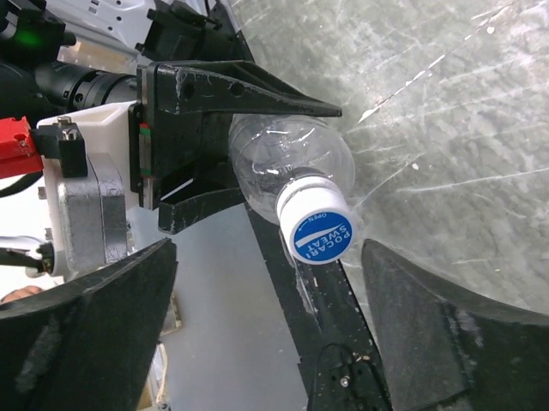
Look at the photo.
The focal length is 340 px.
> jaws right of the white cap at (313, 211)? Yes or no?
no
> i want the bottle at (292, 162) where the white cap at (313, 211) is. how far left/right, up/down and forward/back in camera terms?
right by 1 centimeter, then down by 2 centimeters, then back by 4 centimeters
